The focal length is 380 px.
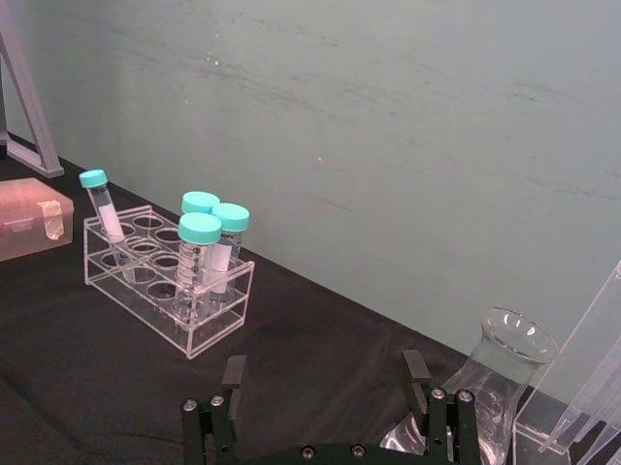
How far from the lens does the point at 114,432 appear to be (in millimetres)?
269

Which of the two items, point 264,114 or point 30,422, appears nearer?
point 30,422

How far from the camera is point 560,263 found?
684mm

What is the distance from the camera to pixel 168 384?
31.5 cm

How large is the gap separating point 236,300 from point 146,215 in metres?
0.145

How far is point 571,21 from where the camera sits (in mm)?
577

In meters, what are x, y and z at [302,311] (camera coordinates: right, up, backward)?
(-0.008, -0.090, -0.442)

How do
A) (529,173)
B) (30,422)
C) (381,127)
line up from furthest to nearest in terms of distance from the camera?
1. (381,127)
2. (529,173)
3. (30,422)

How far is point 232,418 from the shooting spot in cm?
12.5

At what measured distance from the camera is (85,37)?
1077mm

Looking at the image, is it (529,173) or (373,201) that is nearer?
(529,173)

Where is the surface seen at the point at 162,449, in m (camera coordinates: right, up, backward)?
(-0.103, -0.152, -0.266)

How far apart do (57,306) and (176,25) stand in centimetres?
81.1

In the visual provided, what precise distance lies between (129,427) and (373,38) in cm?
72.4

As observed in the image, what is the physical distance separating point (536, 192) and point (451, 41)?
0.994 ft

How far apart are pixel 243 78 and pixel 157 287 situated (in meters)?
0.631

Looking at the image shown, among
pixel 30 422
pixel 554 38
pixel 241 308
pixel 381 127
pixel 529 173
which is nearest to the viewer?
pixel 30 422

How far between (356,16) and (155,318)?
654 millimetres

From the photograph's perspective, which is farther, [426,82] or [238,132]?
[238,132]

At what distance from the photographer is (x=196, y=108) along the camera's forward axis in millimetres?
967

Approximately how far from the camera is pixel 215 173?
1.002 m

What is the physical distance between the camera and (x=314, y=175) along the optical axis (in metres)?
0.869

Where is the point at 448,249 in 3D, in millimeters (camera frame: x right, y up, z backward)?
(285, -32, -777)
